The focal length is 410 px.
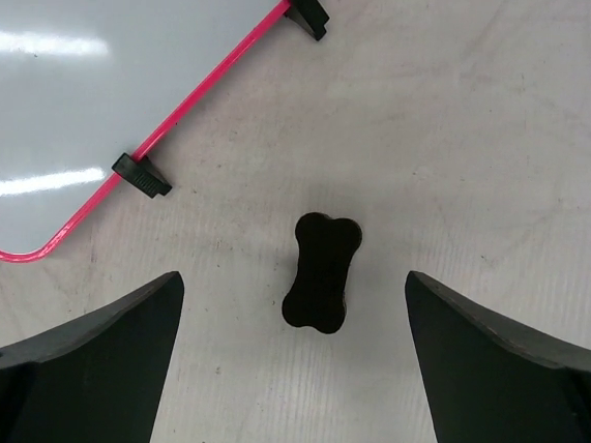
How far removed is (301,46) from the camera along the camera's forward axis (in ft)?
0.892

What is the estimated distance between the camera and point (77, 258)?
0.941ft

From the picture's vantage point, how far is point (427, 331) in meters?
0.125

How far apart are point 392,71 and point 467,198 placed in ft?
0.307

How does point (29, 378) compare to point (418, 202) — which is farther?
point (418, 202)

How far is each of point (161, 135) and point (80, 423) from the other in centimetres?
20.5

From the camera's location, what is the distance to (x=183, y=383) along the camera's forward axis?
26.8cm

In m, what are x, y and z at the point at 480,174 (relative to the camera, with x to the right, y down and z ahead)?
(0.114, -0.029, 0.249)

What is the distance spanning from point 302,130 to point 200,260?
110 mm

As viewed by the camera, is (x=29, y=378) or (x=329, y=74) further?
(x=329, y=74)

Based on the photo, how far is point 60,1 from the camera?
0.221 m

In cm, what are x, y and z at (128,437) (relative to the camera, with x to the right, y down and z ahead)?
(-4.3, 5.6, 10.2)

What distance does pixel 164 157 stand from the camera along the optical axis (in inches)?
11.05

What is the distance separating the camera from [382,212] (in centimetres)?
25.6

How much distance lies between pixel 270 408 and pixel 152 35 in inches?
9.46

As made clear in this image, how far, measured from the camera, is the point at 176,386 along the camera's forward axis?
0.269 meters

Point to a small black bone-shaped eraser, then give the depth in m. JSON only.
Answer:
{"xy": [322, 271], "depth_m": 0.243}
